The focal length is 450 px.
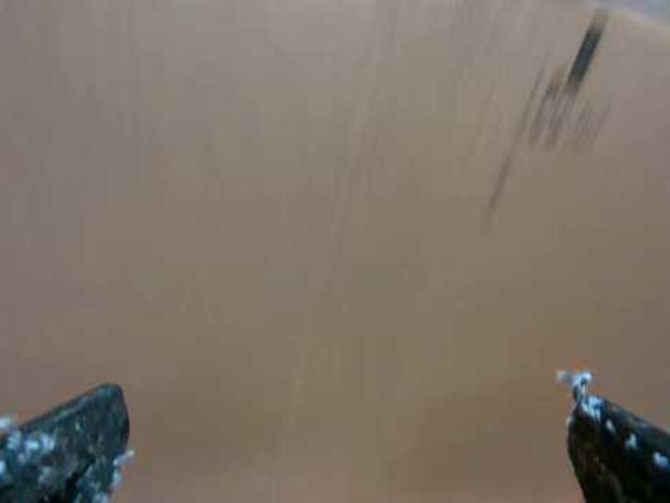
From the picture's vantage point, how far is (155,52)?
1.208 ft

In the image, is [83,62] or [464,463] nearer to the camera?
[83,62]

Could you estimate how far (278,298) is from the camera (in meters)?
0.505

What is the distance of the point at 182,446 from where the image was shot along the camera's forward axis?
563 millimetres

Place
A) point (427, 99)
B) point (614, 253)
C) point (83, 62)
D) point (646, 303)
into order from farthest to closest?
point (646, 303) → point (614, 253) → point (427, 99) → point (83, 62)

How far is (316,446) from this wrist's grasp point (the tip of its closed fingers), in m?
0.584

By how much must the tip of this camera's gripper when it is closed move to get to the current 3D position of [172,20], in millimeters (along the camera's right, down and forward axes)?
(-131, -216, 266)

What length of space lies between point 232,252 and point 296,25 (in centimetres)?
22.0

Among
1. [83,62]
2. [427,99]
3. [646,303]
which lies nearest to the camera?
[83,62]

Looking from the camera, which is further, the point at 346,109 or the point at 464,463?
the point at 464,463

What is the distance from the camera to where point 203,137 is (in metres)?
0.407

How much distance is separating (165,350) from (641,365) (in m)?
0.767

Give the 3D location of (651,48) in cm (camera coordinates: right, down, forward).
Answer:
(34.8, -22.3, 47.9)

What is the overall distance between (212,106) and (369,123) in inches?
5.74

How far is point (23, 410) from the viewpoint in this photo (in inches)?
18.97

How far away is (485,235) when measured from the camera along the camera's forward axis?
1.779 ft

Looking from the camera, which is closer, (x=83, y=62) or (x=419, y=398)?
(x=83, y=62)

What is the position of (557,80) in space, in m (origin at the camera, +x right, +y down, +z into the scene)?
(0.237, -0.182, 0.470)

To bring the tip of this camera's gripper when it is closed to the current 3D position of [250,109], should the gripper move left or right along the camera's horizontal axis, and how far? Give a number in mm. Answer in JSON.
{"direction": "left", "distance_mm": 78}

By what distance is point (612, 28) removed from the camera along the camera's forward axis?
0.459 meters

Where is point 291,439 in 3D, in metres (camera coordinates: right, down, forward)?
(-0.058, 0.252, 0.610)

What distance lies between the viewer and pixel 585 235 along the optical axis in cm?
58.4

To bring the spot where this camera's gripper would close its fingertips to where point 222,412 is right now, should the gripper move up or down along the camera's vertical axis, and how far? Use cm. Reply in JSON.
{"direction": "down", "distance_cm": 16.3}

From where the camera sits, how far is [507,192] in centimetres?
52.1

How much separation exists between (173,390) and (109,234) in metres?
0.201

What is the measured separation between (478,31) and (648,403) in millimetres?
782

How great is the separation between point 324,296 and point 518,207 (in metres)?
0.256
